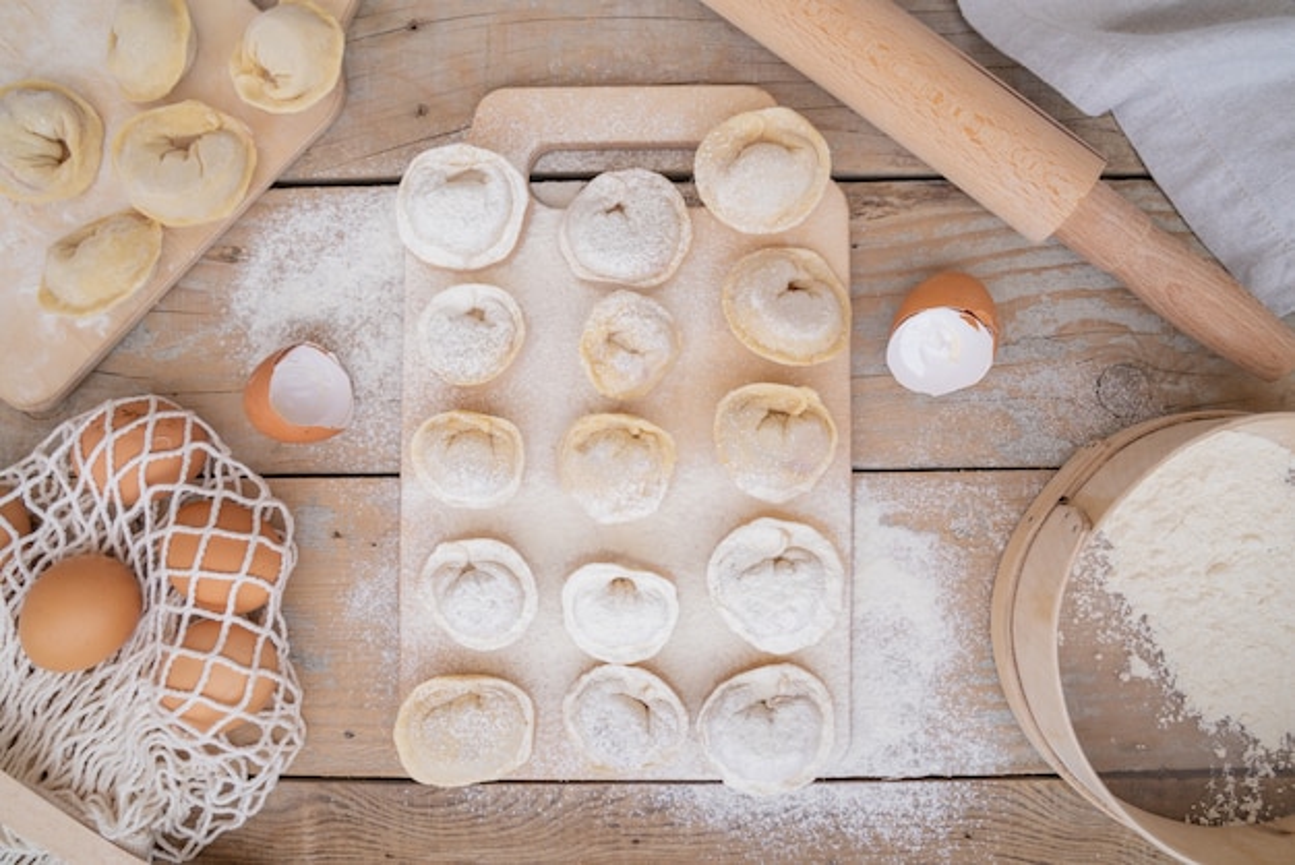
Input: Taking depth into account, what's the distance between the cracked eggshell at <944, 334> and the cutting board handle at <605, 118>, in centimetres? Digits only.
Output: 17.2
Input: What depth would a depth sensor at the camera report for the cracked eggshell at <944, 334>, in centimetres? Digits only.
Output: 69.9
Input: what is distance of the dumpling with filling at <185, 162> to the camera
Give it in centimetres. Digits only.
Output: 70.1
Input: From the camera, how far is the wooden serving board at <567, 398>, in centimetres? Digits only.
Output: 71.7
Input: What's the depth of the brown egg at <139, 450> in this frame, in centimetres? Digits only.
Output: 69.7
